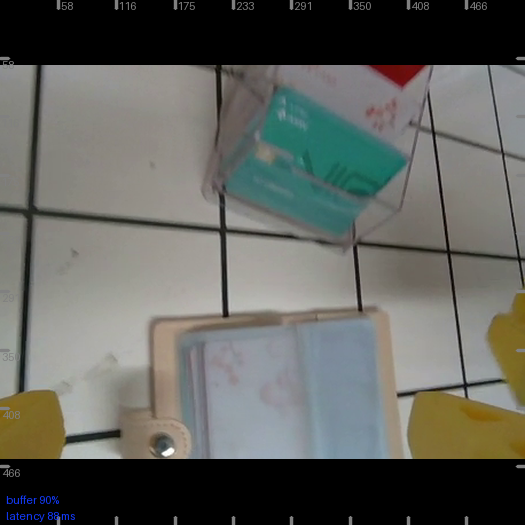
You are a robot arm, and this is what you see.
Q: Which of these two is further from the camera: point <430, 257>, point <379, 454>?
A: point <430, 257>
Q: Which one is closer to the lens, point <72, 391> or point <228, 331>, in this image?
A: point <72, 391>
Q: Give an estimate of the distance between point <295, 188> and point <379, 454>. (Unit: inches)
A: 6.7
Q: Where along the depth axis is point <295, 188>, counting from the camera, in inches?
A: 9.8
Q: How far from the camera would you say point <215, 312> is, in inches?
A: 9.5
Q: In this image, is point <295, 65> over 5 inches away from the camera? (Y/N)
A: Y
